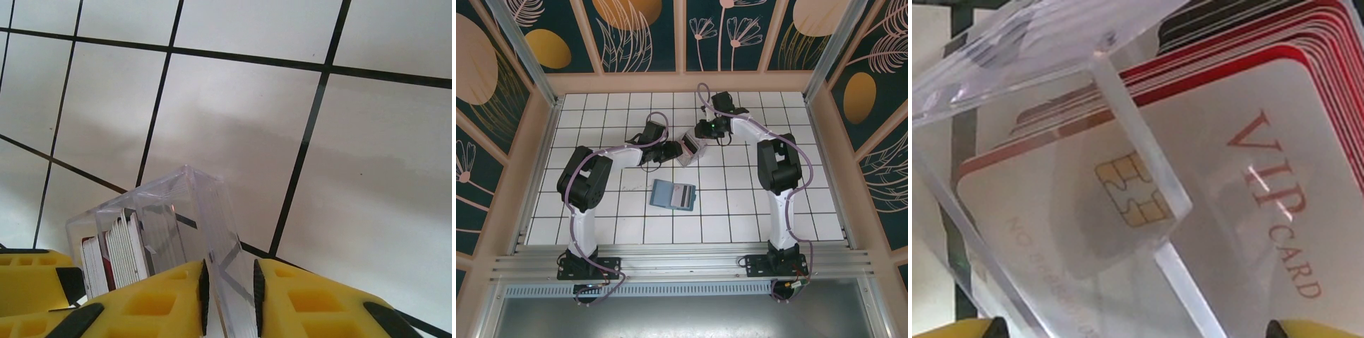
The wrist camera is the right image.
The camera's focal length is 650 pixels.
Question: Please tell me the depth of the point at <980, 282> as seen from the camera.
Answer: 112 millimeters

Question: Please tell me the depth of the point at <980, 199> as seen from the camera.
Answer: 102 millimeters

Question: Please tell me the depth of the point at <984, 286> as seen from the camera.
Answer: 112 millimeters

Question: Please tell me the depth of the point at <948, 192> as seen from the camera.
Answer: 108 millimeters

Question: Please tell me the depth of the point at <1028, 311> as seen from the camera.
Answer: 111 millimeters

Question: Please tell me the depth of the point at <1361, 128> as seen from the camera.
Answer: 83 millimeters

